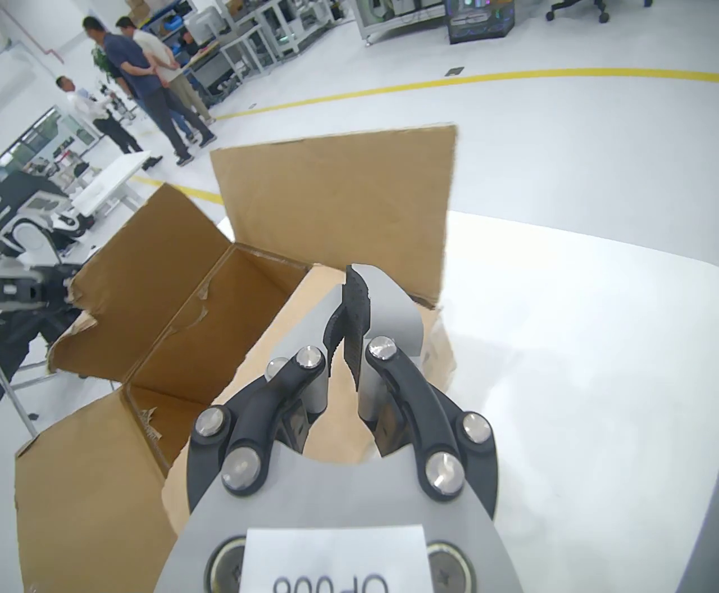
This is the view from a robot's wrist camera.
* **the spot at pixel [173, 141] distance from lens:** 3.05 m
* **the spot at pixel [608, 61] distance from lens:** 1.31 m
* **the spot at pixel [335, 118] distance from lens:** 2.25 m
* **the spot at pixel [399, 49] distance from lens:** 2.49 m
